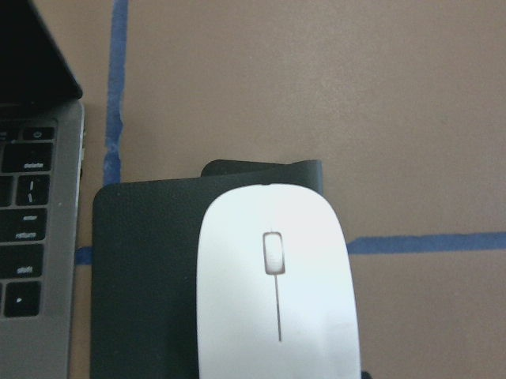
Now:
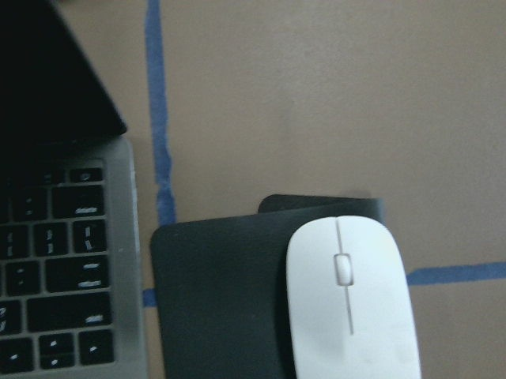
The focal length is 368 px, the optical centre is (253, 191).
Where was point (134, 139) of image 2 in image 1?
[90, 104]
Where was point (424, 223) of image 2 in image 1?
[369, 194]
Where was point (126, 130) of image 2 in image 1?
[81, 95]
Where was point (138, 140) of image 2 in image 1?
[94, 105]
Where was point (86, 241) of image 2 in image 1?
[29, 194]
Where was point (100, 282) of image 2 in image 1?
[35, 234]
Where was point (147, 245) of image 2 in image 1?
[90, 203]
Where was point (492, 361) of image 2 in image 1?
[440, 339]
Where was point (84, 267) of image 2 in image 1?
[23, 219]
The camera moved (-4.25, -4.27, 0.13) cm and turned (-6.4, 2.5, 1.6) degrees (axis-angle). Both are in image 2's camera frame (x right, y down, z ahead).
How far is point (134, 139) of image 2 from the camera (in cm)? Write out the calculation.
Same point in image 1: (90, 104)
Lens distortion: small
Without the rotation = (90, 104) rotated by (6.4, -2.5, -1.6) degrees = (61, 62)
Disparity in y = 62 - 139 = -77 px
Pixels from centre = 62 - 191 = -129 px
Depth = (focal length × move down - pixels from centre × move ahead) / disparity = (368 × (-4.27) - (-129) × 0.13) / (-77) = (-1571.36 - (-16.77)) / (-77) = -1554.59 / (-77) = 20.2 cm
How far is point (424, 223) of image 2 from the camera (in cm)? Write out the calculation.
Same point in image 1: (369, 194)
Lens distortion: small
Without the rotation = (369, 194) rotated by (6.4, -2.5, -1.6) degrees = (352, 150)
Disparity in y = 150 - 223 = -73 px
Pixels from centre = 150 - 191 = -41 px
Depth = (focal length × move down - pixels from centre × move ahead) / disparity = (368 × (-4.27) - (-41) × 0.13) / (-73) = (-1571.36 - (-5.33)) / (-73) = -1566.03 / (-73) = 21.5 cm
